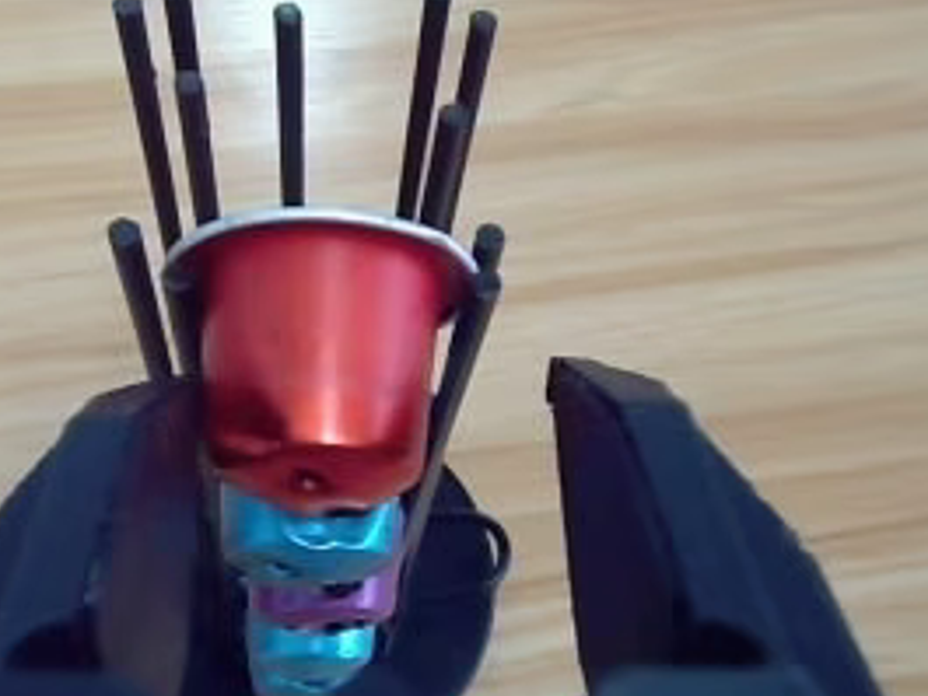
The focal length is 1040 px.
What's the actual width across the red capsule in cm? approx. 2.3 cm
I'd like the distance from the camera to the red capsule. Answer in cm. approx. 10.0 cm
